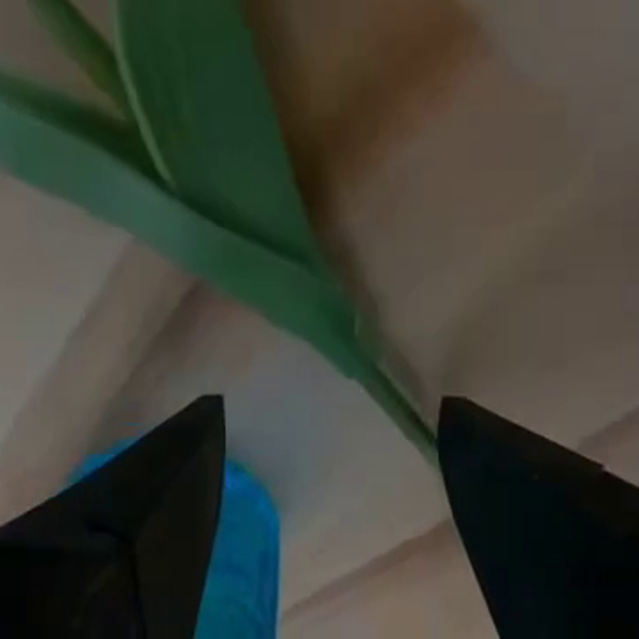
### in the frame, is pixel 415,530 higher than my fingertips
No.

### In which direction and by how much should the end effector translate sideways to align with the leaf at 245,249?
Approximately 17 mm to the left.

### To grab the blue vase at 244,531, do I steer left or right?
Going by the photo, left.

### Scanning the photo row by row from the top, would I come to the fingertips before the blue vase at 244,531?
Yes.

